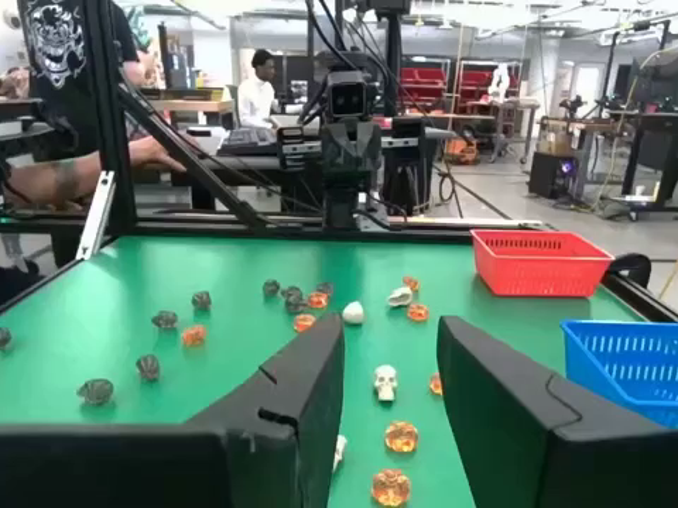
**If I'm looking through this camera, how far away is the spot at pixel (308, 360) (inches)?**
approximately 3.1 inches

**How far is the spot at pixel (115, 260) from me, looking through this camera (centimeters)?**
approximately 66.7 centimeters

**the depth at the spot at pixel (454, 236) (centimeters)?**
approximately 76.5 centimeters

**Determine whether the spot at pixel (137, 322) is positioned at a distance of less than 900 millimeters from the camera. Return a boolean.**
true

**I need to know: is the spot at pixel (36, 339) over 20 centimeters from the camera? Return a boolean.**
true

